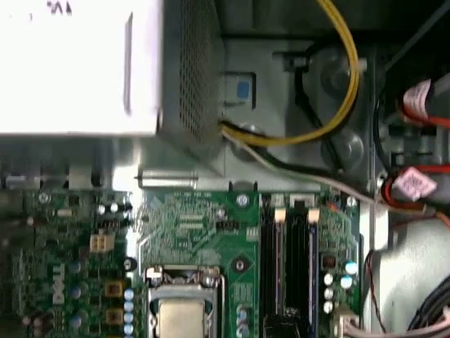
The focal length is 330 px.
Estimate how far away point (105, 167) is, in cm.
15.9
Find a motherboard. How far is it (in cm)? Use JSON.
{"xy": [124, 284], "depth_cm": 21.3}
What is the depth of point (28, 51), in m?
0.075
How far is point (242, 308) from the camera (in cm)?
21.3
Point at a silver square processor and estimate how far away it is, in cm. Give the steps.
Pixel: (180, 331)
Opposite edges: (158, 324), (204, 324)
Size in the image = 204 - 158 = 46 px
True size ≈ 3.0 cm
Depth = focal length * true size / size in the image = 330 * 3.0 / 46 = 21.5 cm
